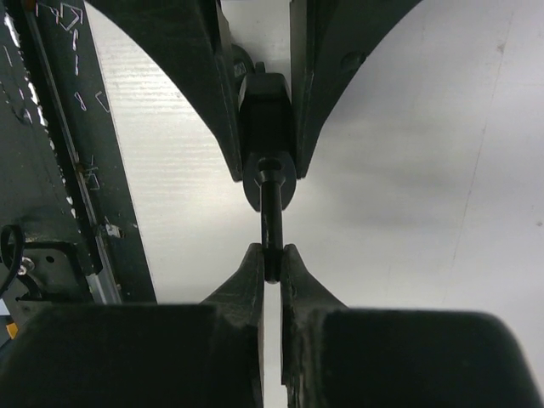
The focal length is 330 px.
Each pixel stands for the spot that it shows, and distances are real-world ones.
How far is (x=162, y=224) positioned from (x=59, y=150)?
86 mm

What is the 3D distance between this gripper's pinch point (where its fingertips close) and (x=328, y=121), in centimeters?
10.1

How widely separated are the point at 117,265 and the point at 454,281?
28.0 centimetres

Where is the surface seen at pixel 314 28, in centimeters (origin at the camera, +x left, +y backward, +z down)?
(-1.0, -8.8, -4.8)

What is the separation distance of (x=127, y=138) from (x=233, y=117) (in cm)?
13.0

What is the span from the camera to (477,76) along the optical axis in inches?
7.64

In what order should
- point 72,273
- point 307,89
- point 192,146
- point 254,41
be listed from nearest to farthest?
point 307,89 → point 254,41 → point 192,146 → point 72,273

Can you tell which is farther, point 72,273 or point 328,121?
point 72,273

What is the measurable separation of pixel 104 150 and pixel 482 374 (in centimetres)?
26.3

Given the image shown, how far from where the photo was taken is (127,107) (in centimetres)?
21.1

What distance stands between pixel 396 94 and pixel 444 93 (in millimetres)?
28

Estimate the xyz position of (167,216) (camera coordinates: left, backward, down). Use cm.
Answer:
(7.9, -24.5, 0.6)

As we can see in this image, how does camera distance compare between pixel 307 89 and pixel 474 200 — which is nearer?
pixel 307 89

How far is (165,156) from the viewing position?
0.225 metres

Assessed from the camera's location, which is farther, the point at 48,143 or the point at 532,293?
the point at 532,293

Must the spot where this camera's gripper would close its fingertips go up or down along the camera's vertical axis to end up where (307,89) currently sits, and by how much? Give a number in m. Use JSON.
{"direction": "up", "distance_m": 0.057}

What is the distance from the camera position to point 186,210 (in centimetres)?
24.2

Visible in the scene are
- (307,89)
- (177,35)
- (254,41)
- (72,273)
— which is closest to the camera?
(177,35)

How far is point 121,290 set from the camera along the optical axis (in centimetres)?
30.0

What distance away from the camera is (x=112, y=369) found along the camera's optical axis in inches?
1.21

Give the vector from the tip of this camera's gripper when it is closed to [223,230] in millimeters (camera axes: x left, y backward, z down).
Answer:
(38, -100, -1)

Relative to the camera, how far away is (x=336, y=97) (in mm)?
114

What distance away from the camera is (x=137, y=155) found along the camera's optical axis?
22.6 centimetres

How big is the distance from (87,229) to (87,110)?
91mm

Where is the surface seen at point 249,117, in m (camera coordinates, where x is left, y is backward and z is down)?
(0.011, -0.145, -0.039)

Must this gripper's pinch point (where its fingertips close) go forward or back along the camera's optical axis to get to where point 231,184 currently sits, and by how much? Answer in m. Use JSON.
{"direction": "forward", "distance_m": 0.082}

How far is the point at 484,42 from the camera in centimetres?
18.6
